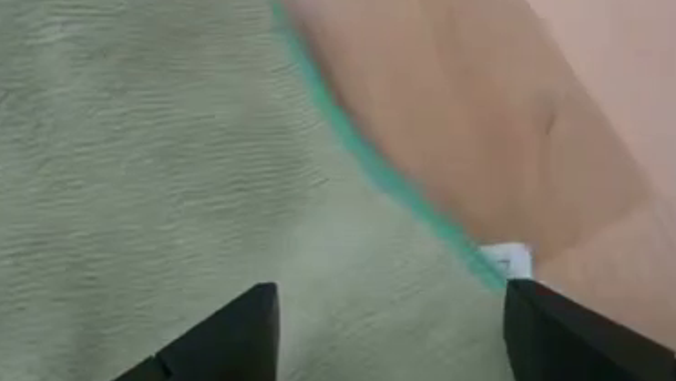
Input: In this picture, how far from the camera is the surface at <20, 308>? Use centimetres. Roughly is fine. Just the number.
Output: 15
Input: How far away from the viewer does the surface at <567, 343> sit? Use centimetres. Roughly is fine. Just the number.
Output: 8
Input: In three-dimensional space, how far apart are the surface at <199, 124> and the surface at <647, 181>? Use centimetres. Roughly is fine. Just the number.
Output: 12
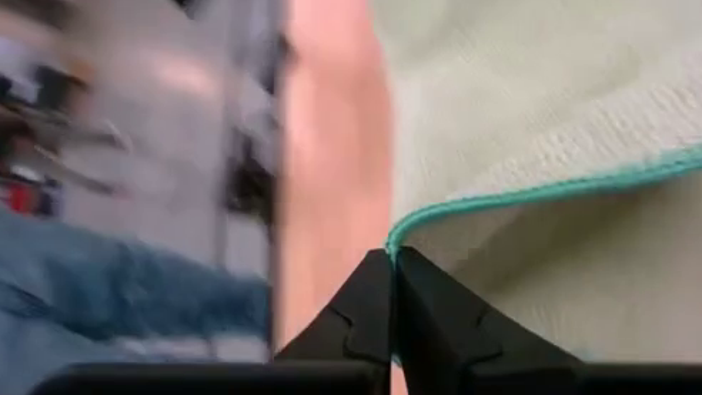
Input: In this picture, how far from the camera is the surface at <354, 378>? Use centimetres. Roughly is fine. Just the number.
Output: 3
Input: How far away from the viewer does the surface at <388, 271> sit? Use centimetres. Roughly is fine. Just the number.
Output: 9
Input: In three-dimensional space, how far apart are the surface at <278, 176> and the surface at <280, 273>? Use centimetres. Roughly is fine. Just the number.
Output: 9
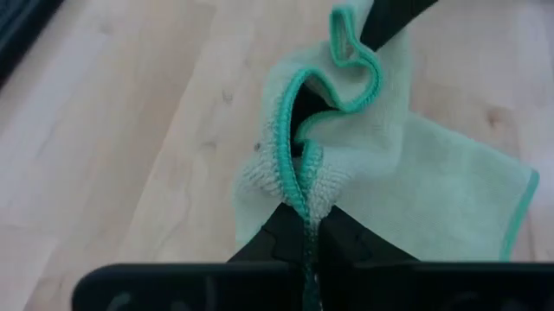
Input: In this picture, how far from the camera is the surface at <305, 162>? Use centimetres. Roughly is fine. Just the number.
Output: 10
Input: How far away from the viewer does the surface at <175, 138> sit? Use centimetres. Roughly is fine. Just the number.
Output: 25
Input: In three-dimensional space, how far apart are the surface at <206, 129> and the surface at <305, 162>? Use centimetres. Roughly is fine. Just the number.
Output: 17
